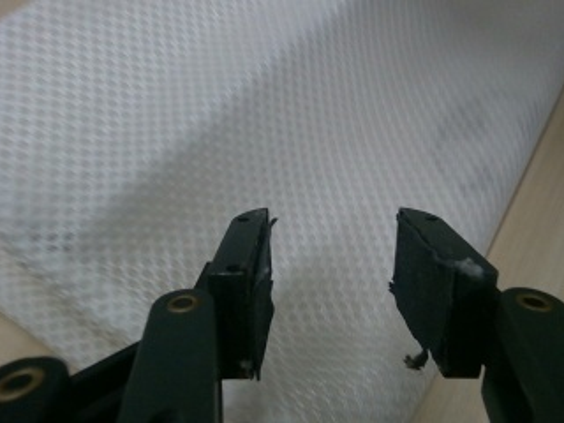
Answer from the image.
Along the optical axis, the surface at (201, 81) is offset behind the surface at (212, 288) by 120 mm.
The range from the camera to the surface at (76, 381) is 62 mm.
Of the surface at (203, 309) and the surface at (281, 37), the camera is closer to the surface at (203, 309).
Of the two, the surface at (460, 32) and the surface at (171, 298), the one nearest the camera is the surface at (171, 298).
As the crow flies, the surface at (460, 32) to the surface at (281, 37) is 113 mm.
